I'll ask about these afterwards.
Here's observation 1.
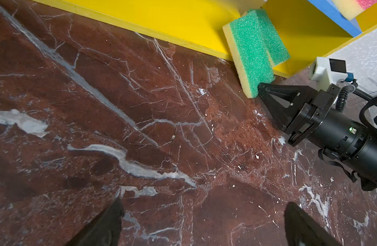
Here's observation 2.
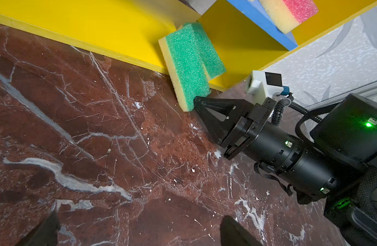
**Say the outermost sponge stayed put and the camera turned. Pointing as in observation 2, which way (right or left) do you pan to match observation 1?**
Left

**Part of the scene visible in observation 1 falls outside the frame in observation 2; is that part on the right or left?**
Left

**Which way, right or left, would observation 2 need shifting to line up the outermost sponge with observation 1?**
Right

